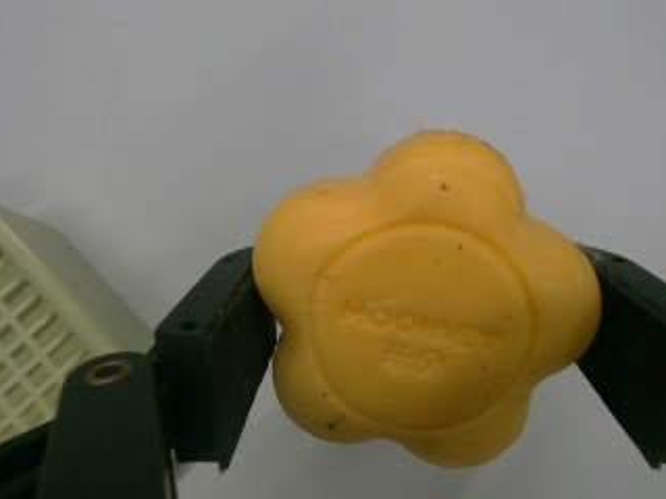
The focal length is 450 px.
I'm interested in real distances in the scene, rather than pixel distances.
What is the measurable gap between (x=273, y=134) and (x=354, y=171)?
4.0 centimetres

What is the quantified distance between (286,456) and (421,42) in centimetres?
18.2

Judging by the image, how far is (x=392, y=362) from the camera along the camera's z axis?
0.235 ft

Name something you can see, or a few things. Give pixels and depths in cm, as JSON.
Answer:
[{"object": "yellow flower-shaped soap", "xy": [425, 302], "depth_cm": 6.9}]

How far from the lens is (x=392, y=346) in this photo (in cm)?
7.1

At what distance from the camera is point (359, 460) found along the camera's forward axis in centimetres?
15.3

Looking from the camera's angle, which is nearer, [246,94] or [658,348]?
[658,348]

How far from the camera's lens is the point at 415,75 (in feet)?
0.65

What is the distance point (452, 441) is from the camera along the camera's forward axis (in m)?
0.08

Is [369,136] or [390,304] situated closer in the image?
[390,304]

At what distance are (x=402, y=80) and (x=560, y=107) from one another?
69mm

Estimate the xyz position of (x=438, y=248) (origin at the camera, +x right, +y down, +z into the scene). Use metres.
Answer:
(0.016, 0.000, 0.066)

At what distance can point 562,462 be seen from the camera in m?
0.14

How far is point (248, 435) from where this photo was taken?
0.16m

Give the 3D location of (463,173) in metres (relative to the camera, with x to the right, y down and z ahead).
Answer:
(0.020, -0.011, 0.066)

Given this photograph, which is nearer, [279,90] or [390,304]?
[390,304]

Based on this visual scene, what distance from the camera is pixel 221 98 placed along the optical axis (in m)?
0.21

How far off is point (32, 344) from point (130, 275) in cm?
3.9
